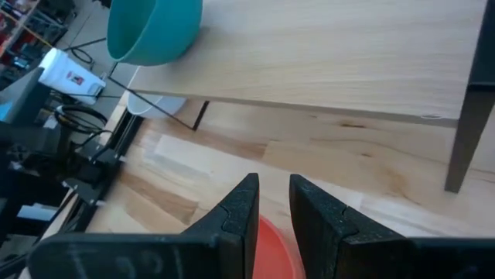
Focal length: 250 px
State the distance between the gripper fingertips and the green bowl @ (153, 25). Answer in a sentence.

The separation between the fingertips and the green bowl @ (153, 25) measures 9.3 inches.

